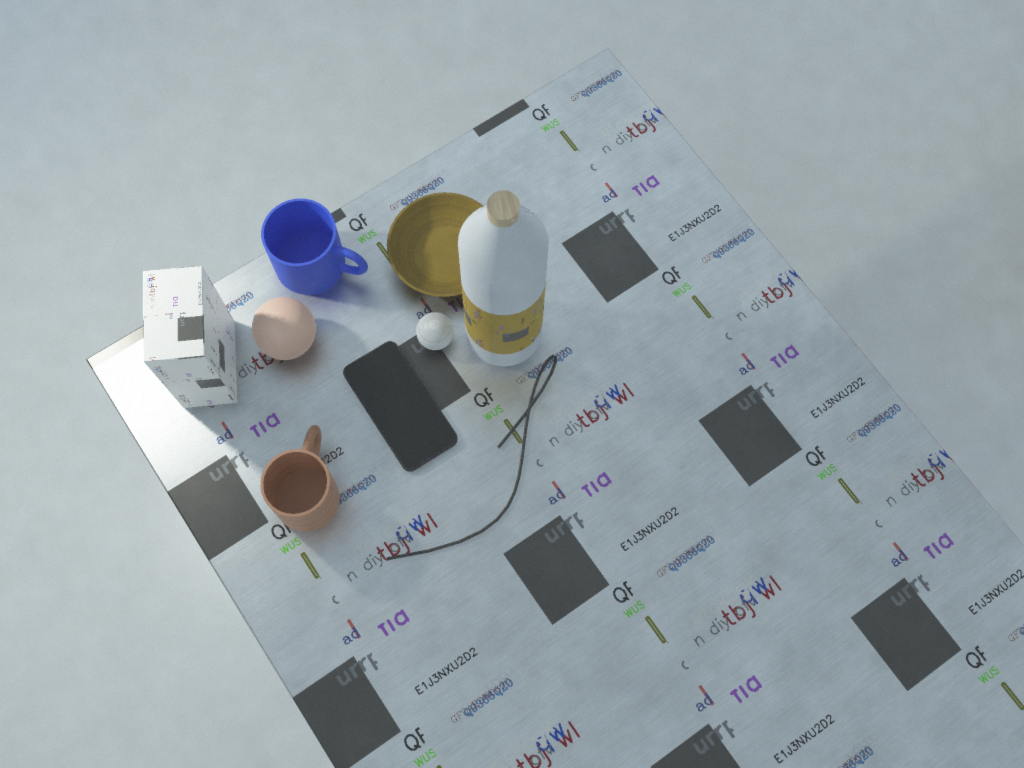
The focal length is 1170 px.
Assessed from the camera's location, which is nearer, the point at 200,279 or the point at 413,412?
the point at 200,279

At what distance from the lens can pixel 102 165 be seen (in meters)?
2.102

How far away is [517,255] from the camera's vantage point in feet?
3.600

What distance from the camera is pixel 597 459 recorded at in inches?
51.29

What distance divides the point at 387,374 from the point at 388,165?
0.872 metres

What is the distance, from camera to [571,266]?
137.8 centimetres

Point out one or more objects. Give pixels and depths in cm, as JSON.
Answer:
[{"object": "mug", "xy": [301, 486], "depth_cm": 128.7}, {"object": "box", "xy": [189, 337], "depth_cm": 118.3}]

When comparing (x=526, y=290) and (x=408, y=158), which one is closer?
(x=526, y=290)

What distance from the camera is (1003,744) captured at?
1.207 m

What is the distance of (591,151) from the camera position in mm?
1428

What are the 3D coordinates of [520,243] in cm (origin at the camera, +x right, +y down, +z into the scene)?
(0.8, -13.1, 109.1)

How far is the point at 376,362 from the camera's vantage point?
52.35 inches

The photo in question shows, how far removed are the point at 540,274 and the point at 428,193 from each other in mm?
320

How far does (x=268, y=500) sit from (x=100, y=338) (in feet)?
3.003

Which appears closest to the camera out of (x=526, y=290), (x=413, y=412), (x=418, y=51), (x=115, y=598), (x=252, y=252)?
(x=526, y=290)

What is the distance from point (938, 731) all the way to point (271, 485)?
2.443ft

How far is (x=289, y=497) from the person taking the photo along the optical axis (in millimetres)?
1283

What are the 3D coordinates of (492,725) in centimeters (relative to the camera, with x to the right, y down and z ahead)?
(-2.0, 35.3, 121.0)
